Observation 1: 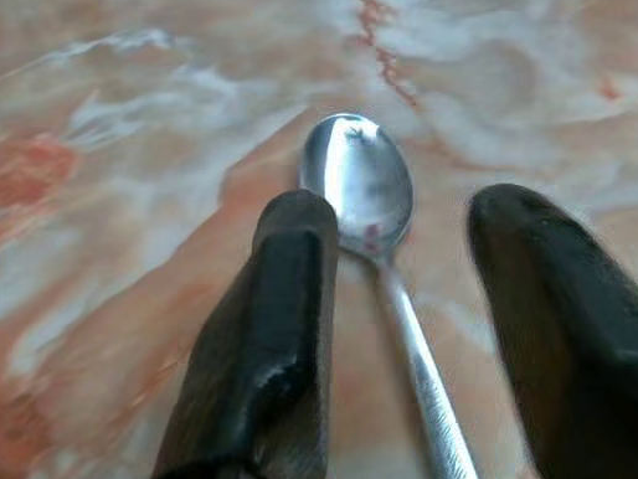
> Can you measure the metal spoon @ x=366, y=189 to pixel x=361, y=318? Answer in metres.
Around 0.044 m.
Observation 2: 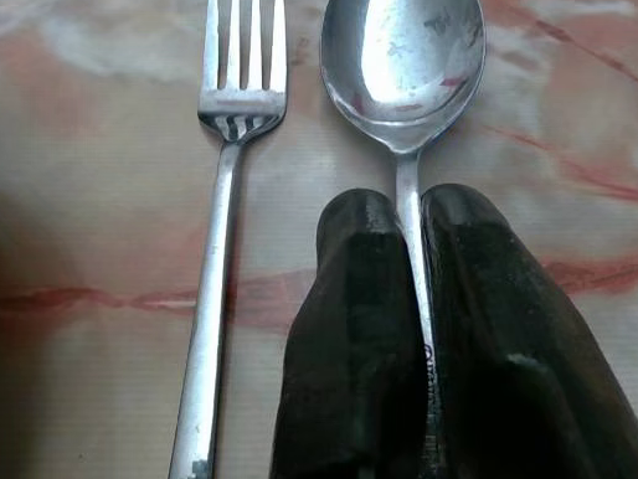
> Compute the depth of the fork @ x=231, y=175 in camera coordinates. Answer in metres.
Around 0.114 m.
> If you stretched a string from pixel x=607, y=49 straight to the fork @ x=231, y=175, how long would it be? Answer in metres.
Around 0.119 m.
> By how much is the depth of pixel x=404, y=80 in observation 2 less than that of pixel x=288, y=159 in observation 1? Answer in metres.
0.074 m.
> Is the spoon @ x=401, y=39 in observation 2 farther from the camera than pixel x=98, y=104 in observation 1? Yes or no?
No.
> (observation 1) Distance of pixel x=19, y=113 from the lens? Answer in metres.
Around 0.236 m.
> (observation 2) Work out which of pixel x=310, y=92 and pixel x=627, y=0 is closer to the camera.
Pixel x=310, y=92.
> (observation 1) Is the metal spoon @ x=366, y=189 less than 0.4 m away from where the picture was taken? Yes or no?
Yes.
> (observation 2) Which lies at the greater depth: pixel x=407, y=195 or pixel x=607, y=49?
Pixel x=607, y=49.
